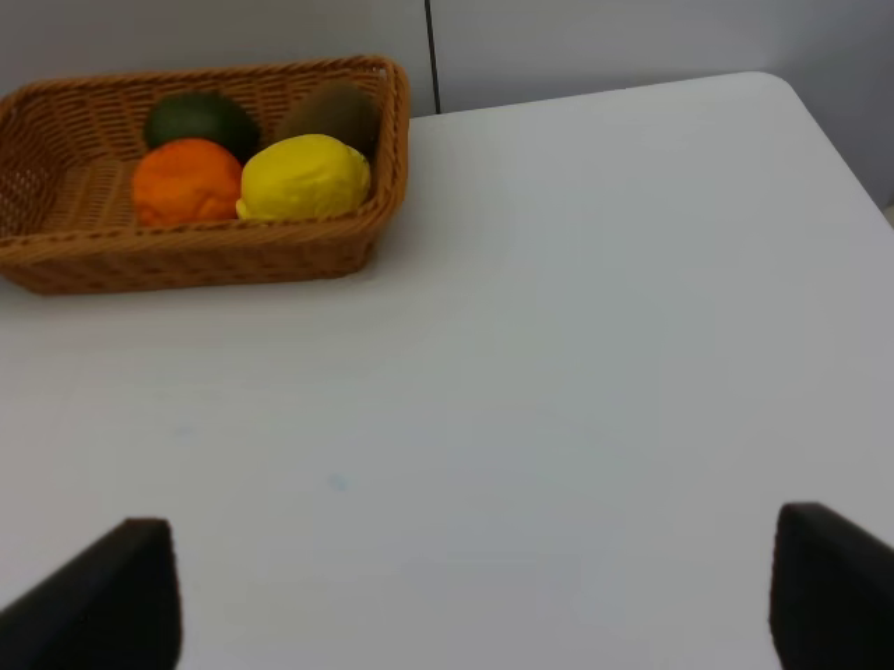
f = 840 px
I'd like the distance from the camera to the lemon located at x=309, y=175. Measure in centimeters.
52.1cm
Let me know the depth of the tan basket located at x=73, y=237. Measure in centimeters.
50.4cm
how long is the lemon located at x=309, y=175
Measure in centimeters.
8.1cm
